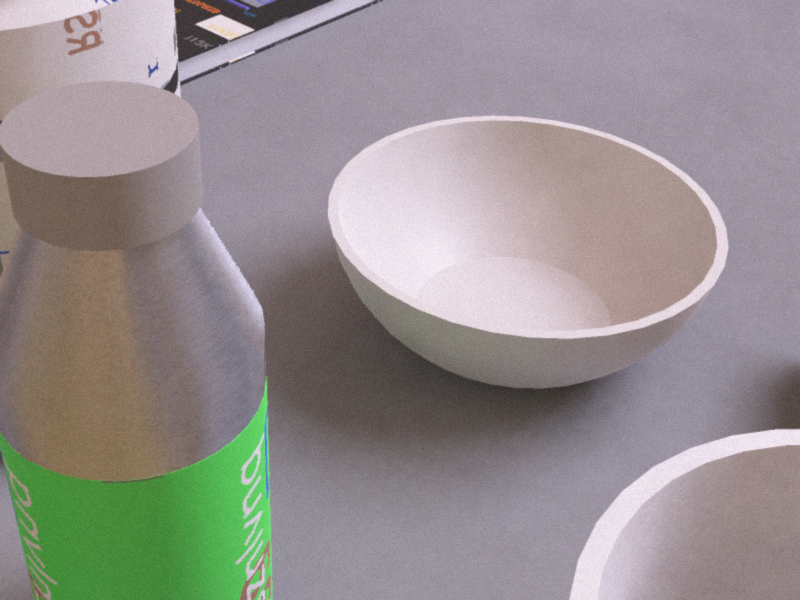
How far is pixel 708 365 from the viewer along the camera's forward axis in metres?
0.344

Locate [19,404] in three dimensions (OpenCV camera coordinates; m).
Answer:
(-0.061, 0.017, 0.186)

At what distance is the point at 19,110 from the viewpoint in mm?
181

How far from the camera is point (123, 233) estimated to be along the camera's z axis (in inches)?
6.82

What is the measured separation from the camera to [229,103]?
0.458 metres

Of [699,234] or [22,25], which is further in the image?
[699,234]

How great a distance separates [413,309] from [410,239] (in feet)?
0.248

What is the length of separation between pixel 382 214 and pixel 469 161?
3.7 centimetres

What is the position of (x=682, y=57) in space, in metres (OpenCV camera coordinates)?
(0.125, -0.107, 0.512)

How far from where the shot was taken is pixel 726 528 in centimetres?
15.9

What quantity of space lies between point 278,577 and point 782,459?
5.92 inches

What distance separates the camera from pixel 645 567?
15.2 cm

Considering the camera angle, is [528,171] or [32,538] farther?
[528,171]

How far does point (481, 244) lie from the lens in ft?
1.232

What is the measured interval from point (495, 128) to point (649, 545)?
0.239m

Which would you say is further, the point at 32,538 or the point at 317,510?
the point at 317,510

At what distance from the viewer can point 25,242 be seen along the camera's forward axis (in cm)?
18.2

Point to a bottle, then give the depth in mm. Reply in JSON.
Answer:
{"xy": [128, 358], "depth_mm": 181}
